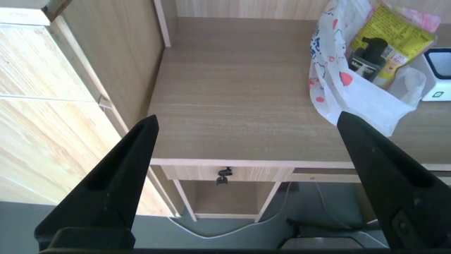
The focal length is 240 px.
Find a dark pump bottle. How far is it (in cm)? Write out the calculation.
Location: (367, 62)
Edges: (358, 47), (383, 65)
Size in the image = sqrt((383 - 358)^2 + (65 - 47)^2) = 31 px
Actual size ≈ 5.7 cm
Distance from the camera = focal length * actual size / size in the image = 240 * 5.7 / 31 = 44.1 cm
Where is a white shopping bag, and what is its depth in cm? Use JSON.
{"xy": [343, 92], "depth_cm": 43.2}
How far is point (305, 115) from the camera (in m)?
0.484
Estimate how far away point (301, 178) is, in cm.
53.5
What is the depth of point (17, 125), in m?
0.434
